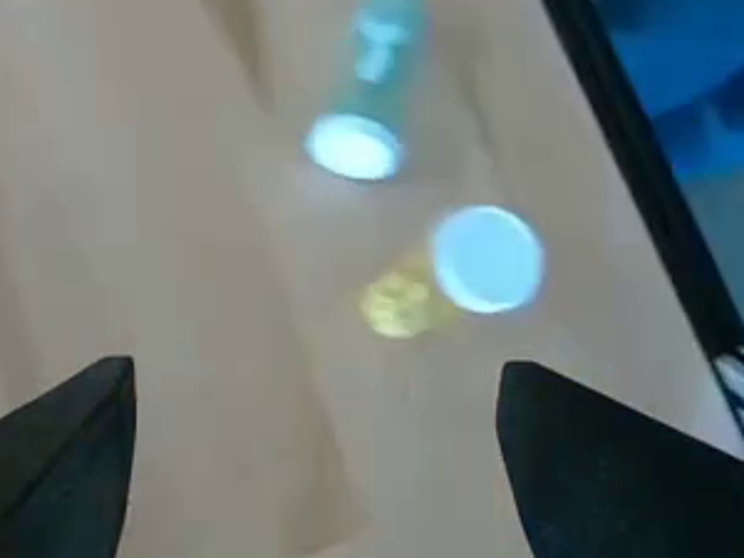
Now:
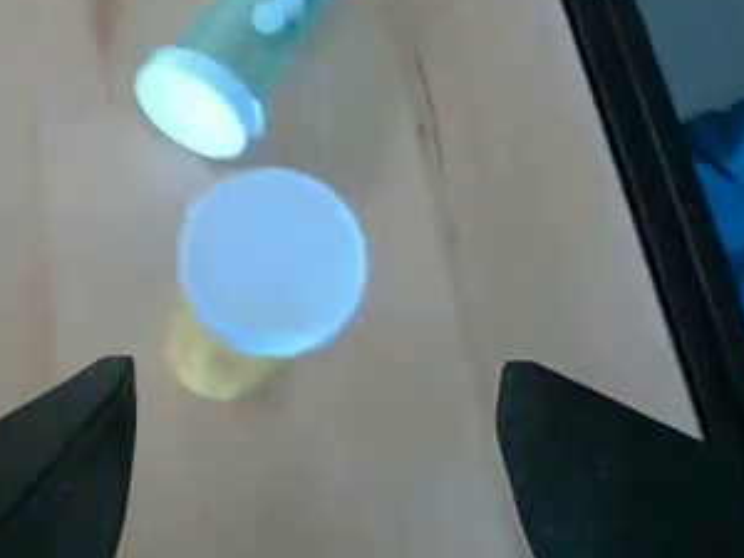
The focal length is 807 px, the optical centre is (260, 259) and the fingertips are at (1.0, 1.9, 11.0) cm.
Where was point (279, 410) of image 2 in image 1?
[447, 344]
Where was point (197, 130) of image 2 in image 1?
[358, 165]
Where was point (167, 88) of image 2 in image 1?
[332, 142]
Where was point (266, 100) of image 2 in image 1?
[400, 139]
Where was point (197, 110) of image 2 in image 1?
[364, 156]
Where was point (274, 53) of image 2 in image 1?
[384, 94]
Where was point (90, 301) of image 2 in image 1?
[311, 290]
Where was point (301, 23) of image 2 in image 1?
[394, 69]
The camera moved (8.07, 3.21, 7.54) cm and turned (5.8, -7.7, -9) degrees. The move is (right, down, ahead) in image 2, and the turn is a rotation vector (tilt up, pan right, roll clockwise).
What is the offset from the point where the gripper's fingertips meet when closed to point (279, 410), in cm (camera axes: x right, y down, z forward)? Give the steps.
In image 1: (447, 344)
Lens distortion: small
Without the rotation = (447, 344) rotated by (-5.8, 7.7, 9) degrees = (546, 472)
Parallax in x = 546 - 279 = 267 px
Pixels from centre = 546 - 260 = 286 px
Depth = (focal length · move right - pixels from centre · move ahead) / parallax = (807 · 8.07 - 286 · 7.54) / 267 = (6512.49 - 2156.44) / 267 = 4356.05 / 267 = 16.3 cm
Right of the camera = (x - centre x) · depth / focal length = (279 - 260) · 16.3 / 807 = 0.4 cm
Down from the camera = (y - centre y) · depth / focal length = (410 - 259) · 16.3 / 807 = 3.0 cm
Offset = (right, down, depth) - fingertips = (0.4, 3.0, 16.3) - (1.0, 1.9, 11.0) = (-0.6, 1.1, 5.3) cm
Is that point where the fingertips would close? no
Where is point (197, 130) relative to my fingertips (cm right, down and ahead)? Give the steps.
In image 1: (358, 165)
Lens distortion: small
Without the rotation = (358, 165) rotated by (-5.8, 7.7, 9) degrees = (477, 271)
Parallax in x = 477 - 197 = 280 px
Pixels from centre = 477 - 260 = 217 px
Depth = (focal length · move right - pixels from centre · move ahead) / parallax = (807 · 8.07 - 217 · 7.54) / 280 = (6512.49 - 1636.18) / 280 = 4876.31 / 280 = 17.4 cm
Right of the camera = (x - centre x) · depth / focal length = (197 - 260) · 17.4 / 807 = -1.4 cm
Down from the camera = (y - centre y) · depth / focal length = (130 - 259) · 17.4 / 807 = -2.8 cm
Offset = (right, down, depth) - fingertips = (-1.4, -2.8, 17.4) - (1.0, 1.9, 11.0) = (-2.4, -4.7, 6.4) cm
Is that point where the fingertips would close? no
